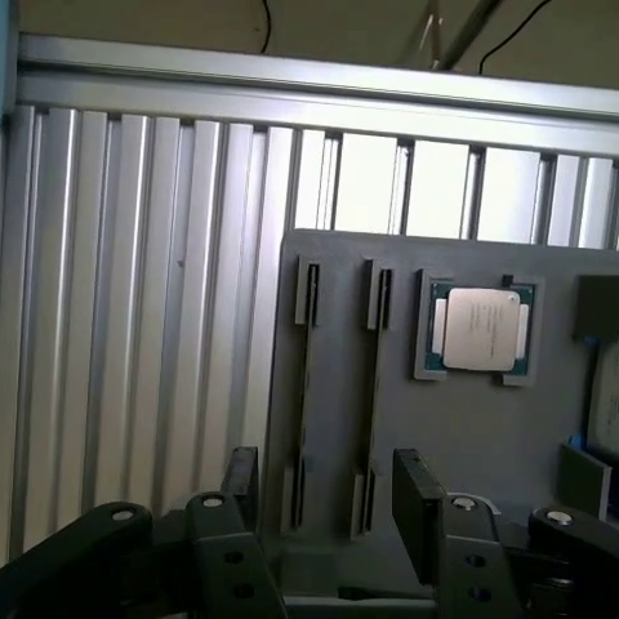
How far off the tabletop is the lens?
11.1 in
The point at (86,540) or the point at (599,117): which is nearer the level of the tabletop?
the point at (599,117)
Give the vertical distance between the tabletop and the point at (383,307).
1.3 in
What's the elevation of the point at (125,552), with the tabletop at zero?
7.5 in
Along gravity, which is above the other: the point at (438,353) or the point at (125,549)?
the point at (125,549)
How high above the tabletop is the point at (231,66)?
0.0 in
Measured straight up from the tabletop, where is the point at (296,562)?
0.7 in
